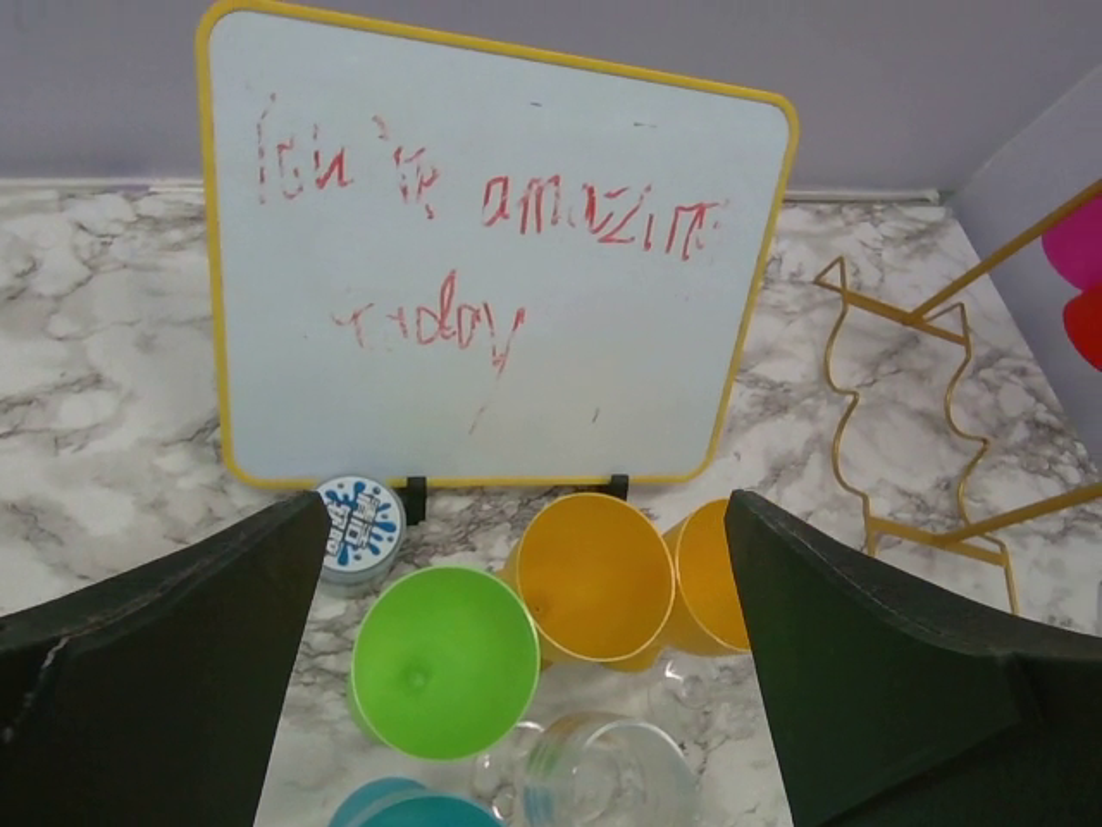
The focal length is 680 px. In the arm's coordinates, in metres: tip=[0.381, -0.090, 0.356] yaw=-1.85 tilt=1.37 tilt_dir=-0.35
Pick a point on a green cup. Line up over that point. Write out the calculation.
Green cup: at (445, 653)
Where the gripper would land: (395, 668)
Error right in the picture ≈ 0.026 m
Error up in the picture ≈ 0.010 m
Picture right, in the arm's axes = (cos(yaw), sin(yaw)) = (cos(-1.85), sin(-1.85)) = (-0.276, -0.961)
Picture up, in the arm's axes = (-sin(yaw), cos(yaw)) = (0.961, -0.276)
Move = error right × picture right + error up × picture up = 0.026 × (-0.276, -0.961) + 0.010 × (0.961, -0.276) = (0.002, -0.028) m
Goal = tip + move = (0.381, -0.090) + (0.002, -0.028) = (0.383, -0.118) m
Distance to move = √(0.002² + (-0.028)²) = 0.028 m
Lined up to begin with (within 0.02 m)? 0.028 ≥ 0.02, so no
